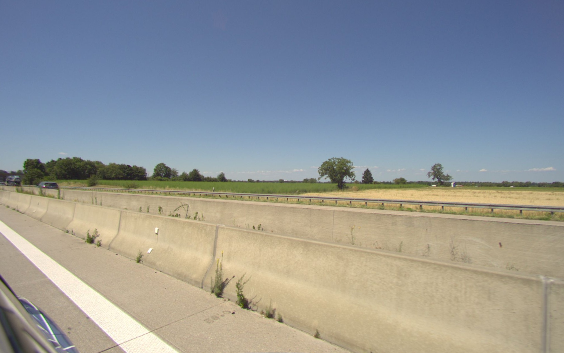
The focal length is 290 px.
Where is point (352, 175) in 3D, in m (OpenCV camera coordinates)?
(18.49, 0.05, 72.13)

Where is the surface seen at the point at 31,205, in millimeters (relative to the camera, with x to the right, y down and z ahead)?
(-10935, 1281, 13010)

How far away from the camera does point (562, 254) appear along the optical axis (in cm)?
340

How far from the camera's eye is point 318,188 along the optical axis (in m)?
60.1

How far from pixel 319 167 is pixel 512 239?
226 feet

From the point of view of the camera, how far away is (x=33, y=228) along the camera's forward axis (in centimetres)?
924

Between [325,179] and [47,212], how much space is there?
61079 mm

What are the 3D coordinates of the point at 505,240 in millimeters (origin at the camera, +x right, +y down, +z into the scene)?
(2935, 816, 3775)

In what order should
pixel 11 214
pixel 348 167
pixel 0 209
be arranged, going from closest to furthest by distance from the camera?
pixel 11 214, pixel 0 209, pixel 348 167

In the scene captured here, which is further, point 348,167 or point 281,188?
point 348,167

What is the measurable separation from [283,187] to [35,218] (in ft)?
167

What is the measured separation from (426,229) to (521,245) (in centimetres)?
110

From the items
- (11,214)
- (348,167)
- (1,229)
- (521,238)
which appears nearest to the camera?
(521,238)

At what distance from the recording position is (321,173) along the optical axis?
7149 centimetres

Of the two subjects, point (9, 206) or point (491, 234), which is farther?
point (9, 206)

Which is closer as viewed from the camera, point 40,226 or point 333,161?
point 40,226

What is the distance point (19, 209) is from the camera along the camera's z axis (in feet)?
46.4

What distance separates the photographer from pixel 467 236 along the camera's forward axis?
4.05 m

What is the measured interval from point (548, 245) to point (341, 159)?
68.1 metres

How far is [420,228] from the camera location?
4428 mm

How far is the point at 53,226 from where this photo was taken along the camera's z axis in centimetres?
927

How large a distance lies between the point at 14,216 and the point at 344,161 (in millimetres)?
62121

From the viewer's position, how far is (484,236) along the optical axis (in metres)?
3.91
